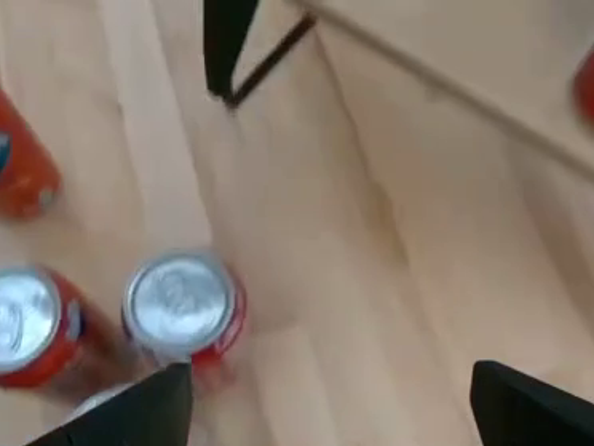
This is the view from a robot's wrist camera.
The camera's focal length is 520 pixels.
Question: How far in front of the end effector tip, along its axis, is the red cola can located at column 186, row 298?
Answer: About 0.14 m along the axis.

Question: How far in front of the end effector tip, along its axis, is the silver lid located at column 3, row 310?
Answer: About 0.14 m along the axis.

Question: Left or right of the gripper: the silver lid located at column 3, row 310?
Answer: Easy: left.

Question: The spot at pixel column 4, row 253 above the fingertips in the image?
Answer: Yes.

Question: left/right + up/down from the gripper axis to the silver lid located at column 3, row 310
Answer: The in-plane displacement from the gripper axis to the silver lid located at column 3, row 310 amounts to 0.15 m to the left and 0.04 m down.

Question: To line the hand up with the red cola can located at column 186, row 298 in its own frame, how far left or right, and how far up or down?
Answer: Move 0.06 m to the left and 0.04 m down.

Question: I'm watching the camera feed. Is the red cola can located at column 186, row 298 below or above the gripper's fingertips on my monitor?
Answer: In the 2D image, the red cola can located at column 186, row 298 is above the gripper's fingertips.

